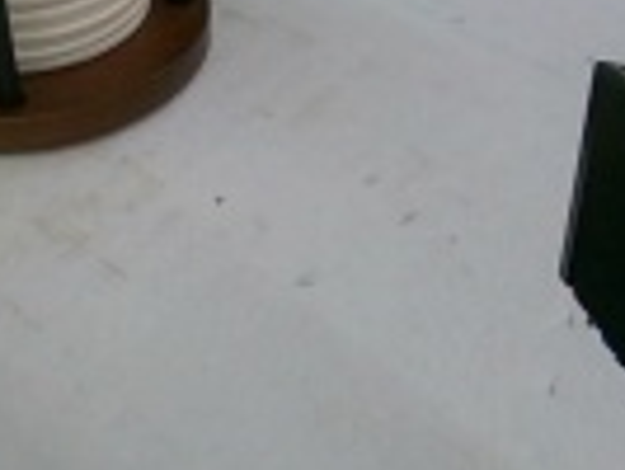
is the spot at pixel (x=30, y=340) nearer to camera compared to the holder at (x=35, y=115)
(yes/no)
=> yes
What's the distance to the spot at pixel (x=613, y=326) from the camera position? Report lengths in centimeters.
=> 11 cm
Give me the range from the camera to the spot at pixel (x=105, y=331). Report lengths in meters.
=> 0.21 m
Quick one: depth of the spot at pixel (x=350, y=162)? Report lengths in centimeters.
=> 26 cm
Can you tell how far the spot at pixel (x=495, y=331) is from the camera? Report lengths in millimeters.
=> 225 mm
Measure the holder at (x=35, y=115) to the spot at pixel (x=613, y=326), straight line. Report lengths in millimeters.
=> 169 mm
